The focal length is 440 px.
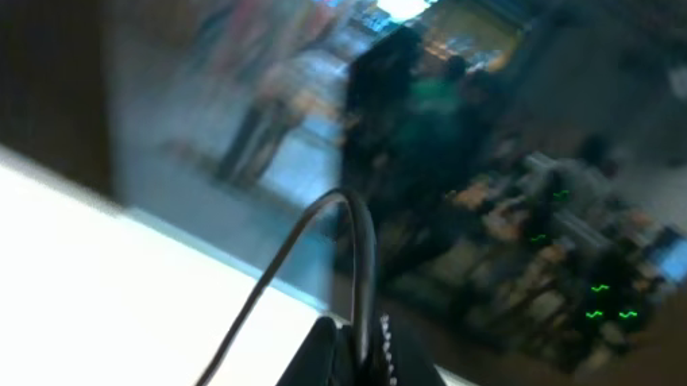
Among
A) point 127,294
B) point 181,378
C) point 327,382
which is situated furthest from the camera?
point 181,378

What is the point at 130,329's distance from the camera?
0.423 m

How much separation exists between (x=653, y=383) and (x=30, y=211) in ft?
4.878

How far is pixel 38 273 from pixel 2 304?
5.7 centimetres

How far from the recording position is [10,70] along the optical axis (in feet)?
3.404

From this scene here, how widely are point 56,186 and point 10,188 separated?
3.3 cm

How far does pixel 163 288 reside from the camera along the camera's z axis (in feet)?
1.330

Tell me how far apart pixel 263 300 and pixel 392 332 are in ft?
1.116

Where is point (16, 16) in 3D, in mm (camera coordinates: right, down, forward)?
(-734, -396, 1002)

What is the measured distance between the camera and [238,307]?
16.07 inches

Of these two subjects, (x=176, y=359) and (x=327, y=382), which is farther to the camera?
(x=176, y=359)

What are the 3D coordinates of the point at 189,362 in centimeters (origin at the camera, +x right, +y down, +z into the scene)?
(-14.7, 16.3, 42.9)

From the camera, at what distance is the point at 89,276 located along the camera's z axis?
40.8 cm

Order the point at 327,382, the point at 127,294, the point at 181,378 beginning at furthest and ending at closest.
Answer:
the point at 181,378, the point at 127,294, the point at 327,382

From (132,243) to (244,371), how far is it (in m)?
0.160

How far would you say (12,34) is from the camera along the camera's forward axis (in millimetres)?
1011

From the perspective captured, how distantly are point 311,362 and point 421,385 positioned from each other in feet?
0.061

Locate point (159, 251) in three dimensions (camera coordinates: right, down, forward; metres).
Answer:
(-0.163, 0.052, 0.398)

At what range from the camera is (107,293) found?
0.412 meters

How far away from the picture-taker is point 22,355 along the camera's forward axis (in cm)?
44.7

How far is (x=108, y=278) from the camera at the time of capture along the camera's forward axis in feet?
1.334

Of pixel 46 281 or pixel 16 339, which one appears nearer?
pixel 46 281
